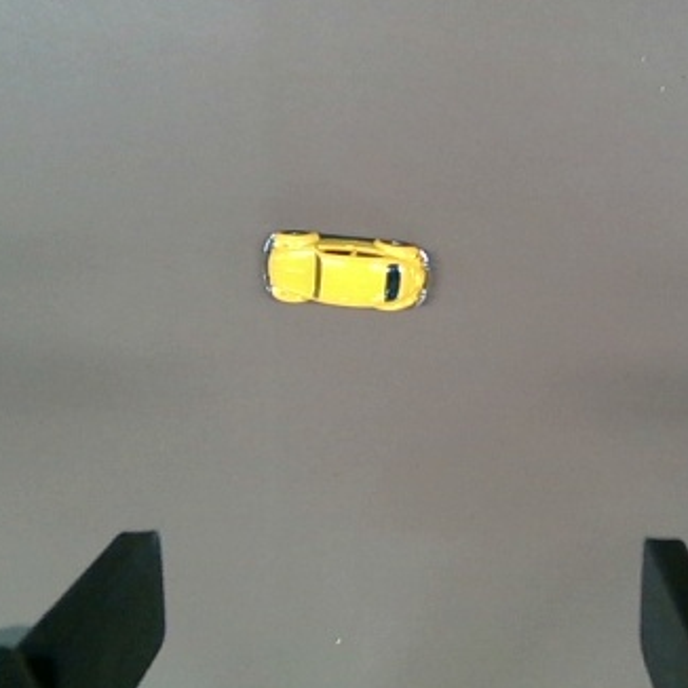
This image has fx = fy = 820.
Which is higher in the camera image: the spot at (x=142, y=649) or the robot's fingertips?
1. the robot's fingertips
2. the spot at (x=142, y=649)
1. the robot's fingertips
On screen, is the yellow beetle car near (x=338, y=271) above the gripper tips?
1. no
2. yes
2. yes
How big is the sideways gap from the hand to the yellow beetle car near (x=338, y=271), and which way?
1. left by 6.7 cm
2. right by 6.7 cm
1. left by 6.7 cm
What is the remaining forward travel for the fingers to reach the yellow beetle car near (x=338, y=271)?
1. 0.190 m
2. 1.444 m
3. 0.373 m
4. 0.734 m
3. 0.373 m
